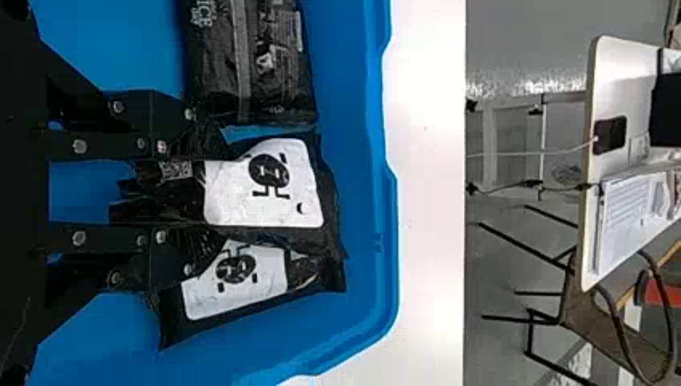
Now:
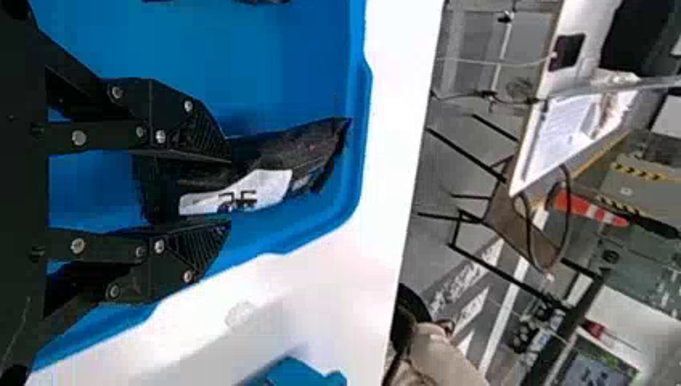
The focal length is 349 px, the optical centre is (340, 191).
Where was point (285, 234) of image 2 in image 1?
[315, 352]
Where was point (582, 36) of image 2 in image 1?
[622, 118]
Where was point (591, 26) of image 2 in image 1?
[630, 108]
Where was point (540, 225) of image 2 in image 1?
[634, 325]
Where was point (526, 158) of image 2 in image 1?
[592, 246]
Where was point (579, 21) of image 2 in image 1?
[615, 105]
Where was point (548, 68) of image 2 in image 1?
[593, 152]
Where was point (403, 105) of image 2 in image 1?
[440, 203]
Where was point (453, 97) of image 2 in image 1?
[497, 189]
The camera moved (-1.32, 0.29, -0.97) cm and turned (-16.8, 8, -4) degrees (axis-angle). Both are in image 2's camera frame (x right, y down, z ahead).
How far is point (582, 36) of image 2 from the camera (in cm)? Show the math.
Same point in image 1: (622, 118)
Lens distortion: small
With the camera's turn undone = (622, 118) rotated by (16.8, -8, 4) degrees = (579, 34)
Disparity in x = 579 - 582 = -3 px, too small to triangulate
Depth by eye ~ 85.3 cm
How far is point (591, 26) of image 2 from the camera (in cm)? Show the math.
Same point in image 1: (630, 108)
Lens distortion: small
With the camera's turn undone = (630, 108) rotated by (16.8, -8, 4) degrees = (589, 24)
Disparity in x = 589 - 591 = -2 px, too small to triangulate
Depth by eye ~ 88.2 cm
